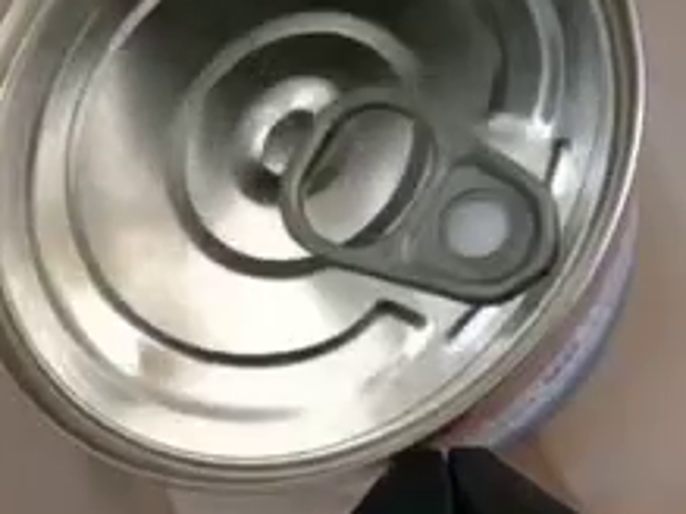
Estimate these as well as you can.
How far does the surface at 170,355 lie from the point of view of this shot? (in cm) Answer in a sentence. Along the camera's viewing axis, the surface at 170,355 is 11.7cm out.
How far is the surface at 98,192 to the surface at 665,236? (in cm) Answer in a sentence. The distance of the surface at 98,192 from the surface at 665,236 is about 7.8cm.
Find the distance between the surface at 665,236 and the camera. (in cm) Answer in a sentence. The distance between the lens and the surface at 665,236 is 14.4cm.
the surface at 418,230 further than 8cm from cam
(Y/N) Y
